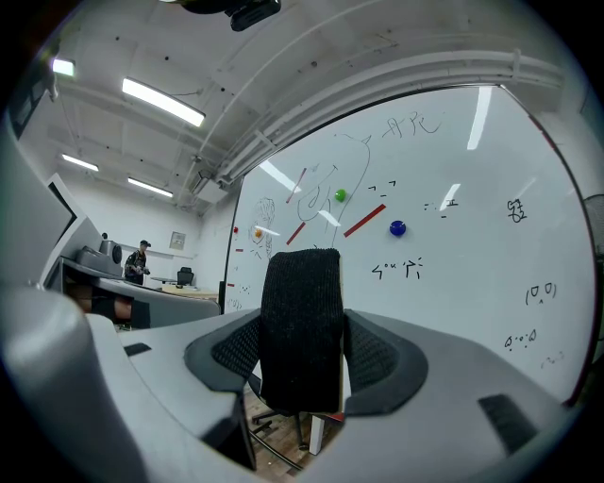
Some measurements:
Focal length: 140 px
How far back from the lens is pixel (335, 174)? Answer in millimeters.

About 359 mm

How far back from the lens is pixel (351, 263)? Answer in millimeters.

About 284 mm

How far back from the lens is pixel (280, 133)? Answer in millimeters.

About 1518 mm

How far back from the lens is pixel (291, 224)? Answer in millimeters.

About 413 mm

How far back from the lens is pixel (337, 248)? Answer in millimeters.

About 310 mm

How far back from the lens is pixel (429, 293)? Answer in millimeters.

About 185 mm

